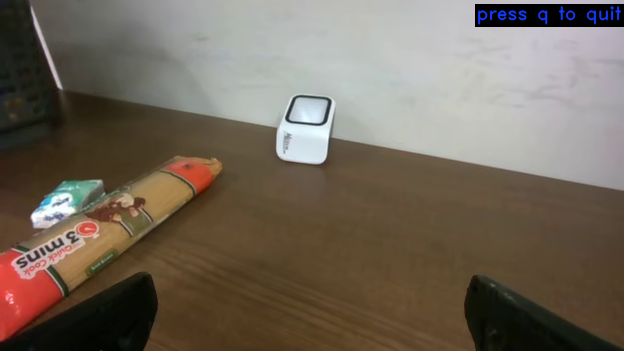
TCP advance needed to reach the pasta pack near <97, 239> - 19cm.
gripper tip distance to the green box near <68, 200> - 40cm.
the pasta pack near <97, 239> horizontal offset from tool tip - 21cm to the left.
